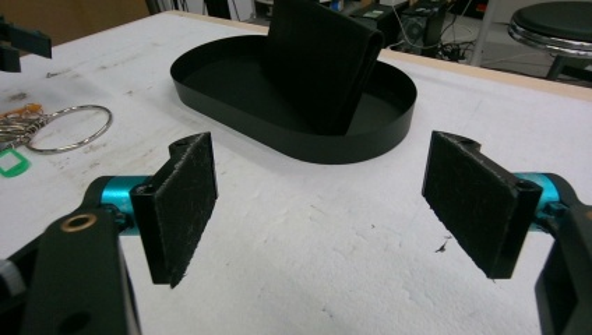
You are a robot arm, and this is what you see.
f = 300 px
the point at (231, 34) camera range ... 53.4cm
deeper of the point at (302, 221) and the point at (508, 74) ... the point at (508, 74)
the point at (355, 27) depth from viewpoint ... 23.8cm
